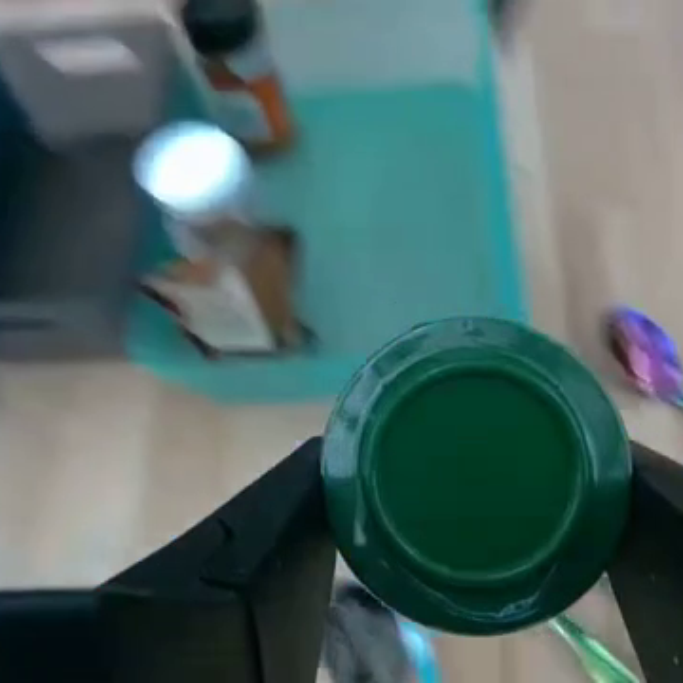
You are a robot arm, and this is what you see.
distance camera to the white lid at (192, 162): 271 mm.
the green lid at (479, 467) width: 42 mm.
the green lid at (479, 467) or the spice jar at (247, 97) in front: The green lid.
